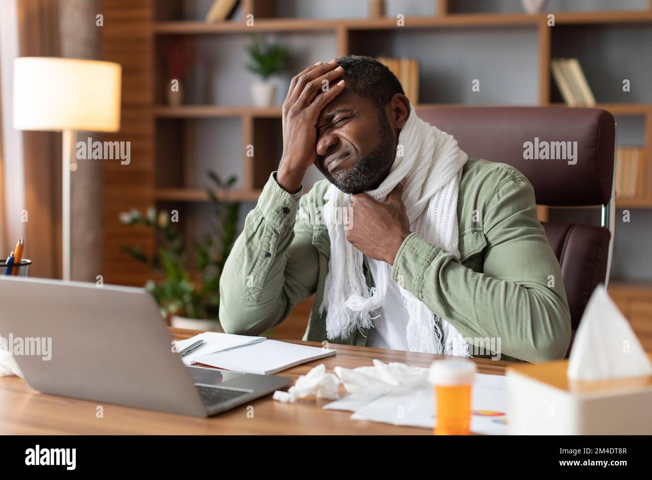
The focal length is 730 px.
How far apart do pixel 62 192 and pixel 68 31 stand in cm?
71

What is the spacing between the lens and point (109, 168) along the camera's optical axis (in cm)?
351

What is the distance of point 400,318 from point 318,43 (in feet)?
7.00

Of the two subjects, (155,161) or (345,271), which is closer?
(345,271)

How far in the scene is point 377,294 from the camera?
1456 mm

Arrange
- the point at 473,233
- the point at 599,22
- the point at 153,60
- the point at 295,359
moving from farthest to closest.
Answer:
the point at 153,60
the point at 599,22
the point at 473,233
the point at 295,359

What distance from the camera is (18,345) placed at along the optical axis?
903 mm

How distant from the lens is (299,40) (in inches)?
132

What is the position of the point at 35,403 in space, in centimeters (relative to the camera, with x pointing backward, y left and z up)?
(-90, 36, -20)

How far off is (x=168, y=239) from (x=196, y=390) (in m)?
2.31

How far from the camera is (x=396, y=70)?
3.04 meters

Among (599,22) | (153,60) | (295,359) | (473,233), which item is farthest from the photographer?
(153,60)

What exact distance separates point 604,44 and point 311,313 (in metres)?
2.07

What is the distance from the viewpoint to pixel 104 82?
260 cm

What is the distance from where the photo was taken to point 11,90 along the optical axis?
289 centimetres

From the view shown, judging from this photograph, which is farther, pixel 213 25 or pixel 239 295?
pixel 213 25

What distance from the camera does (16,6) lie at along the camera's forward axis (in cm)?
288

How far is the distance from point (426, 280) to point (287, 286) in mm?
399

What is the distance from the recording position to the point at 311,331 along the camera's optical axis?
5.08ft

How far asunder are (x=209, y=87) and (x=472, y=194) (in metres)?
2.38

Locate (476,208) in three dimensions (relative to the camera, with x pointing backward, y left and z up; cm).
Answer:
(-139, -28, 6)

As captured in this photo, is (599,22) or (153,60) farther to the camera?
(153,60)

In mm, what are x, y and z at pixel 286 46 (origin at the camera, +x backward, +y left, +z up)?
(-3354, 182, 881)
